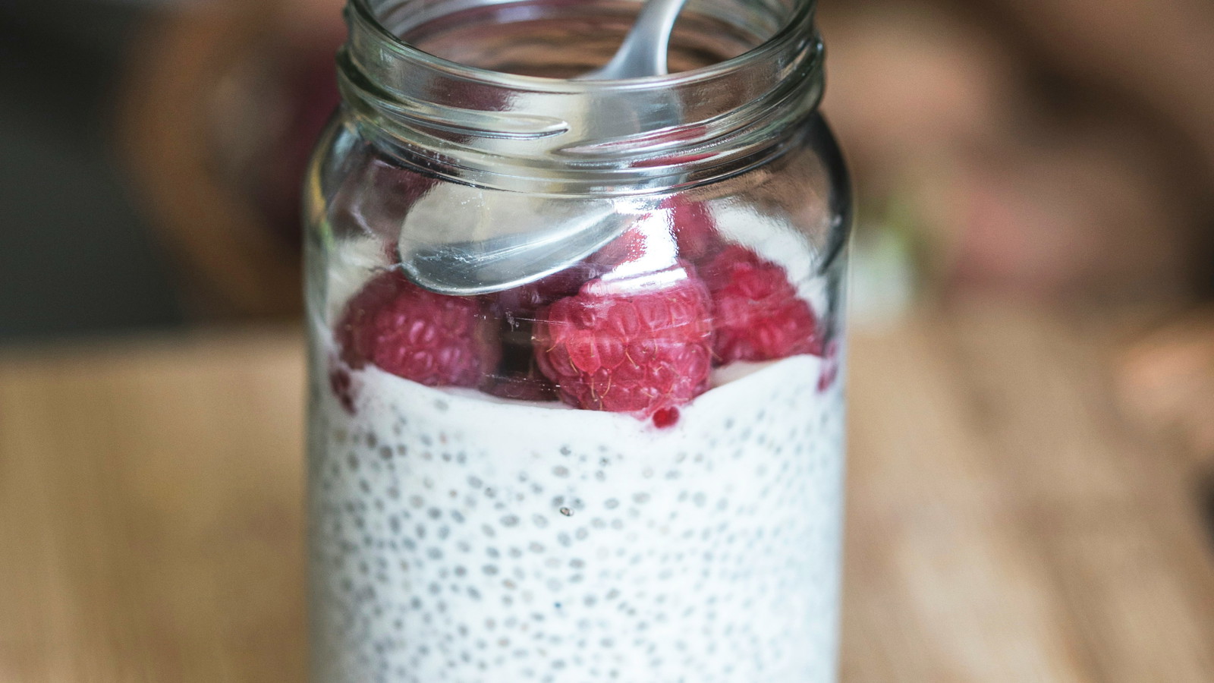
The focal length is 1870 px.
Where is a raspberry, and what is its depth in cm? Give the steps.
Pixel: (628, 347)
Edge pixels: (536, 353), (712, 341)
Span in pixels = √((712 - 536)² + (353 - 341)²) = 176 px
Physical span ≈ 2.2 cm
Depth = focal length × physical span / span in pixels = 1870 × 2.2 / 176 = 23.4 cm
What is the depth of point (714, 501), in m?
0.245
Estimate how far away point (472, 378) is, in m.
0.236
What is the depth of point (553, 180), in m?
0.231
